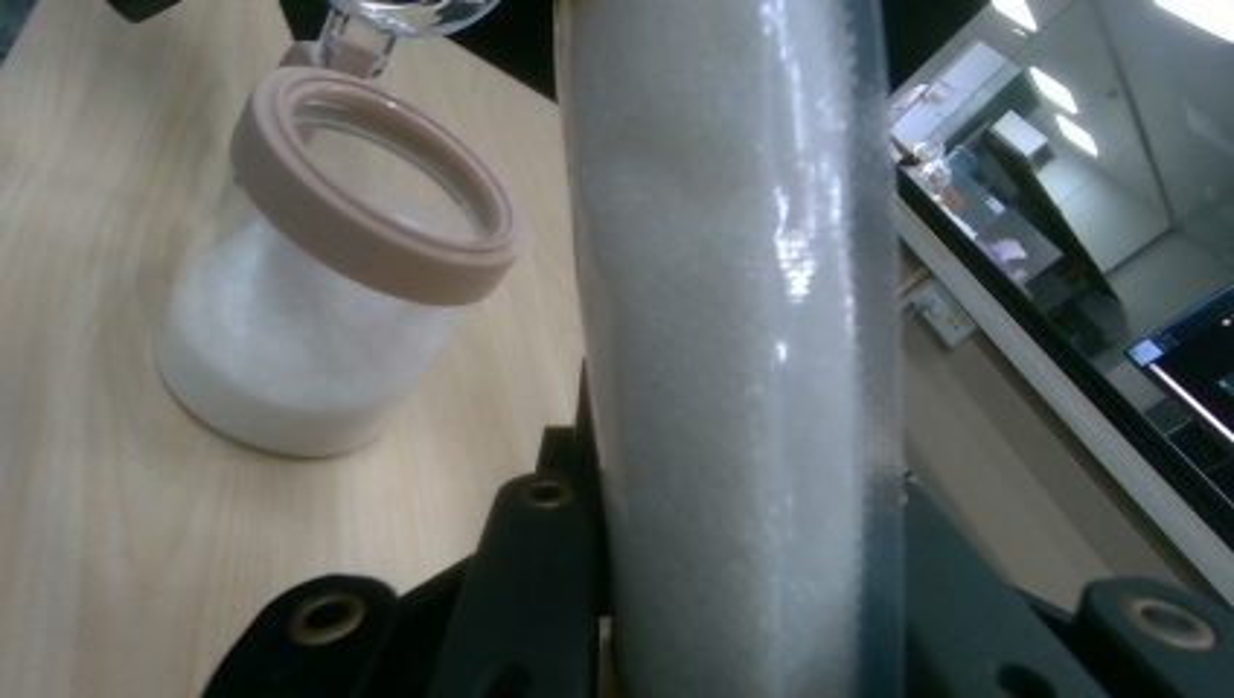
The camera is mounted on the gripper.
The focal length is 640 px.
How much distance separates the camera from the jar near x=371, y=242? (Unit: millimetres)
150
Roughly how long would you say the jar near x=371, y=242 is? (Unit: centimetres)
11.5
